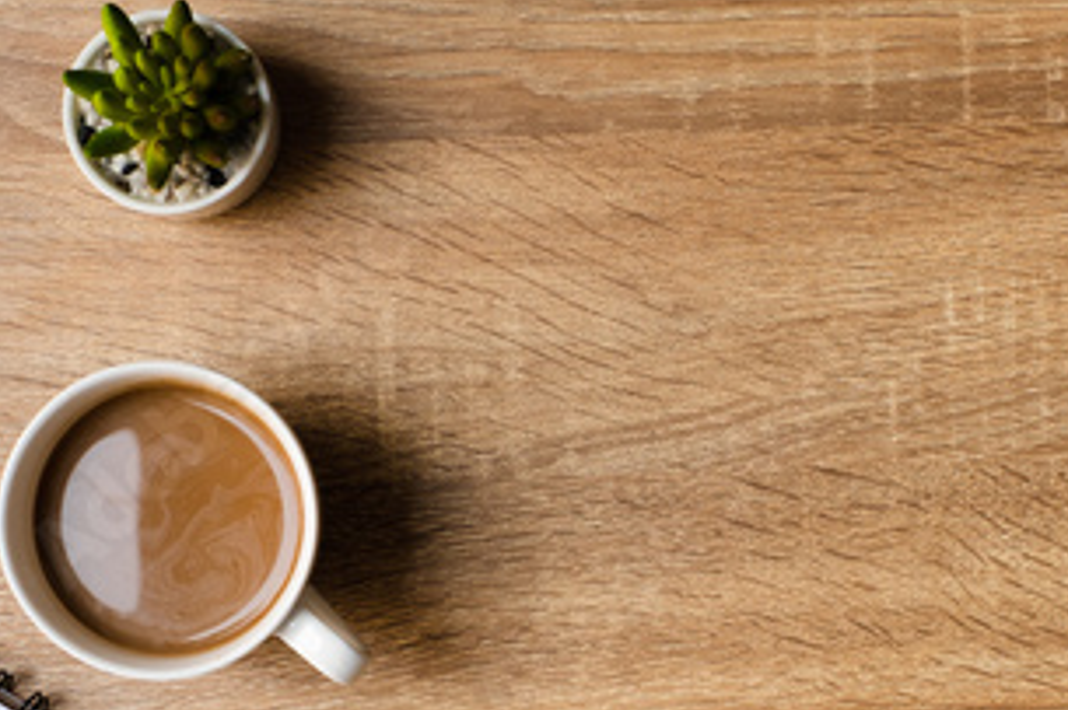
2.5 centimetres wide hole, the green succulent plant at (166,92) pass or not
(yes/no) No
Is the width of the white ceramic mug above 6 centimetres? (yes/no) Yes
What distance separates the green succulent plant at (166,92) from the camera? The green succulent plant at (166,92) appears at a camera distance of 63 centimetres.
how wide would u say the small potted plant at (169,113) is A grasp on the small potted plant at (169,113) requires a jaw opening of about 6 centimetres.
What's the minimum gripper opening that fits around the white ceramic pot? Side to side, the width of the white ceramic pot is about 6 centimetres.
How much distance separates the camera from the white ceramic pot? In camera coordinates, the white ceramic pot has a depth of 65 centimetres.
